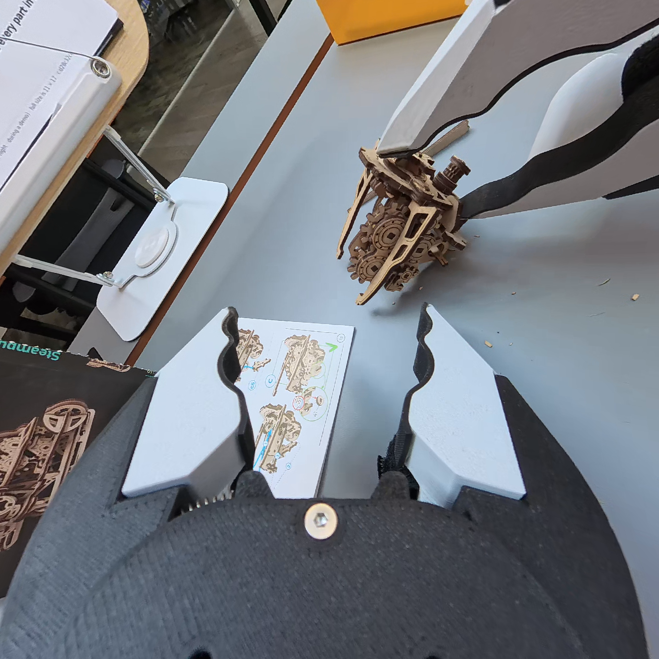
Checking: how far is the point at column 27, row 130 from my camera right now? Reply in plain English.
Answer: It's about 20.6 cm away.
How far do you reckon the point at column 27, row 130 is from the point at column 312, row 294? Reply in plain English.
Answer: Estimated: 24.3 cm.
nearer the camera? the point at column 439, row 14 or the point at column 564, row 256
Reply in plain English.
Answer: I'd say the point at column 564, row 256.
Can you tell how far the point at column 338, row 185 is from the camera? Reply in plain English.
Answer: 25.1 cm from the camera.
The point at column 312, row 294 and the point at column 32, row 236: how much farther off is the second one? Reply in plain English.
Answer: The point at column 32, row 236 is 67.0 cm farther back.
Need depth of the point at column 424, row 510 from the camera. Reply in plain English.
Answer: Depth: 5.2 cm.
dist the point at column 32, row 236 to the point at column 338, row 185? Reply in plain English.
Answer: Straight line: 117.1 cm.
